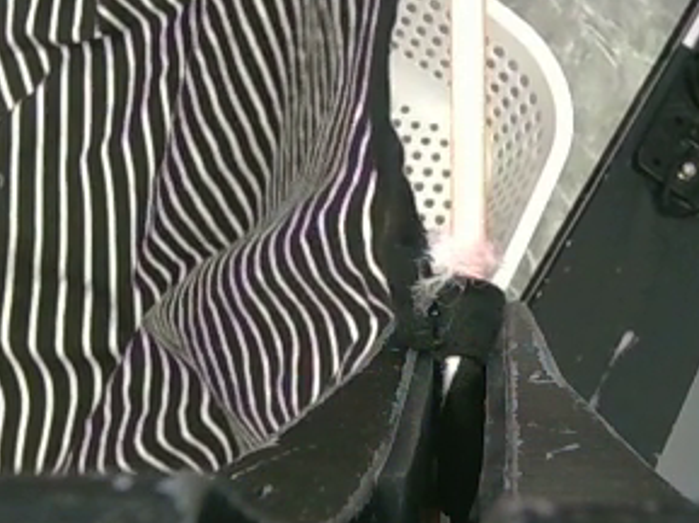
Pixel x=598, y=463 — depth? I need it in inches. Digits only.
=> 3.2
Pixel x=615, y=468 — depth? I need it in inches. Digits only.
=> 3.1
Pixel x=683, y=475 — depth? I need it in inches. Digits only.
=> 22.1
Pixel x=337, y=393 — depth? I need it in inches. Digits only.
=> 4.1
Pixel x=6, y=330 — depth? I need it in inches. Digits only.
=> 16.7
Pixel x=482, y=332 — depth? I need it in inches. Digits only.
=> 4.8
